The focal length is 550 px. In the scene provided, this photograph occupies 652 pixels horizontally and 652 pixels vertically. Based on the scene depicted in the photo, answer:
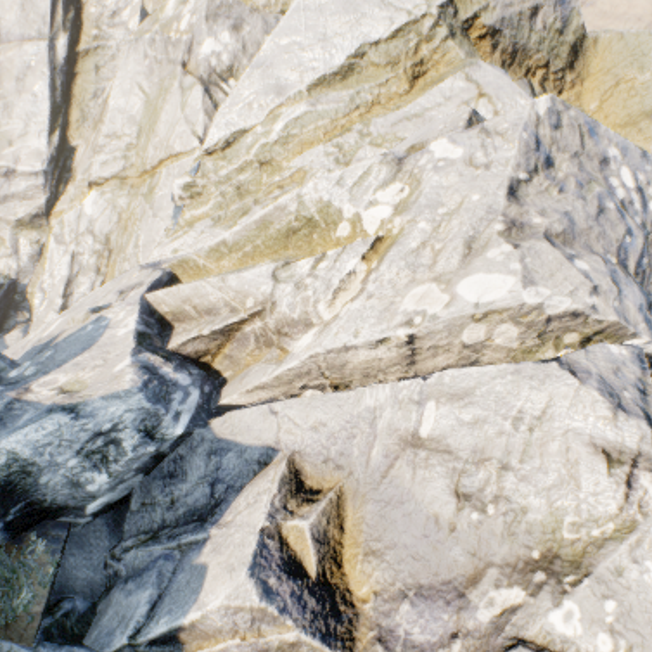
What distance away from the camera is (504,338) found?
7.80 meters

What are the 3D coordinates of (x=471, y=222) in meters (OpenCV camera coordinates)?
(2.18, -1.51, 8.30)

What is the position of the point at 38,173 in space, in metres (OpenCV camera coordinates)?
(-11.38, -5.94, 23.32)

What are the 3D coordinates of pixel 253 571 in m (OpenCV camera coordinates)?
(-0.73, 2.52, 5.49)

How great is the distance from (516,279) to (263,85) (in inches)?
480

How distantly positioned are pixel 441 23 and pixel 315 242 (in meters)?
9.37

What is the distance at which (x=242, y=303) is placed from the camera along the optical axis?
968 cm

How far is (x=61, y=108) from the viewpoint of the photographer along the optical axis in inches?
938

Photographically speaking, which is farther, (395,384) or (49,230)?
(49,230)

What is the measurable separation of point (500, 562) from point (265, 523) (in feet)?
8.45

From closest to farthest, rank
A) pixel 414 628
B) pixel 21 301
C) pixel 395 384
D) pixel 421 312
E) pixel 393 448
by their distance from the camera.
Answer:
pixel 414 628 < pixel 393 448 < pixel 395 384 < pixel 421 312 < pixel 21 301

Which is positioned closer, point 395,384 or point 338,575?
point 338,575

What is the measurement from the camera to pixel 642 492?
16.6ft

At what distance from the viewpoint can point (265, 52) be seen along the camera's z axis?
17234mm

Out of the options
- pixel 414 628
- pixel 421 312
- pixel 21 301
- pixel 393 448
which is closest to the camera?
pixel 414 628

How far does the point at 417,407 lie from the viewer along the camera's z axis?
678 centimetres

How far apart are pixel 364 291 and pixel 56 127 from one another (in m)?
20.5

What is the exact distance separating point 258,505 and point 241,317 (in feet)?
12.7

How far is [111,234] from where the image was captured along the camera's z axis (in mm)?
19143

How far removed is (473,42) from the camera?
665 inches

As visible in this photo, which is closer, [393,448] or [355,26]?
[393,448]

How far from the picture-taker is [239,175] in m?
16.7

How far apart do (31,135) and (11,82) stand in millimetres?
2458
